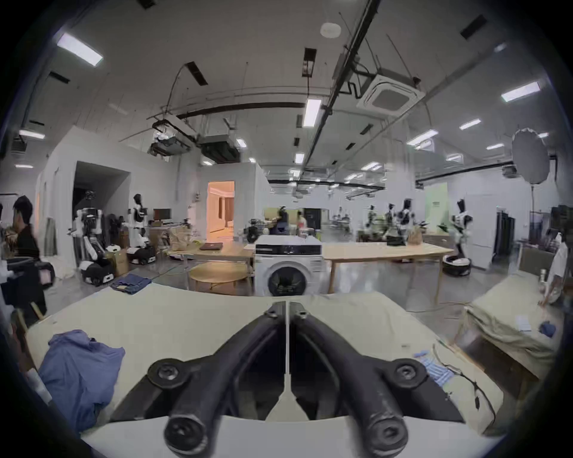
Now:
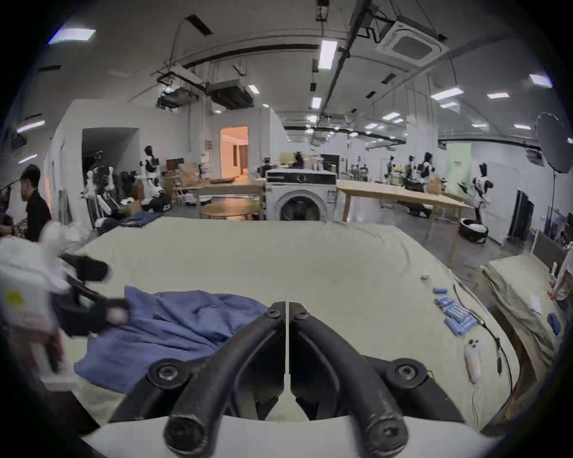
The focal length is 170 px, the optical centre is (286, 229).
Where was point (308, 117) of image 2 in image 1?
[291, 171]
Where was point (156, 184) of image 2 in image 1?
[142, 234]
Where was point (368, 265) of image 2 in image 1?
[355, 342]
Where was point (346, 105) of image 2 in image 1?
[328, 158]
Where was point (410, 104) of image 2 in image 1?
[388, 152]
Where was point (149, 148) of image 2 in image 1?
[138, 196]
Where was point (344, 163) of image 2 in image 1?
[326, 214]
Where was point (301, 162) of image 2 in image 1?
[285, 220]
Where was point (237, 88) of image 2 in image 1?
[226, 143]
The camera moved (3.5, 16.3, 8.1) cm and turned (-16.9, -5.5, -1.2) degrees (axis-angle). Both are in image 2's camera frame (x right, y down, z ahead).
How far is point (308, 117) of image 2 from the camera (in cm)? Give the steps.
Same point in image 1: (291, 171)
Lens distortion: too large to triangulate
Depth by eye ≈ 702.6 cm
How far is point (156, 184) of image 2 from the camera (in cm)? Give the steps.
Same point in image 1: (142, 234)
Lens distortion: too large to triangulate
Depth by eye ≈ 298.1 cm
